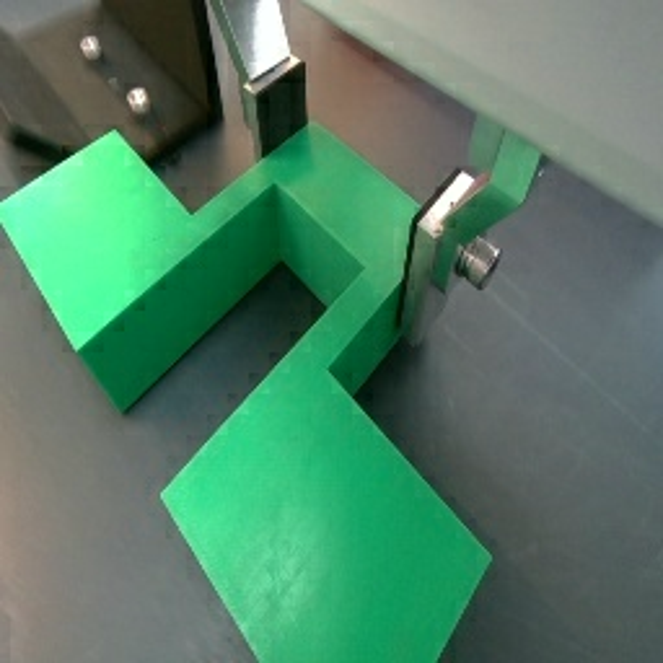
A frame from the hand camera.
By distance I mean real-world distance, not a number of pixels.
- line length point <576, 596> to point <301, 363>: 90 millimetres
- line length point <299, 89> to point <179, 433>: 104 millimetres
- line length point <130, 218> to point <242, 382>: 58 millimetres
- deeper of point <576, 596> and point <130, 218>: point <130, 218>
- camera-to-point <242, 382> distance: 139 millimetres
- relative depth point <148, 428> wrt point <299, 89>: -22 millimetres
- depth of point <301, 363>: 116 millimetres
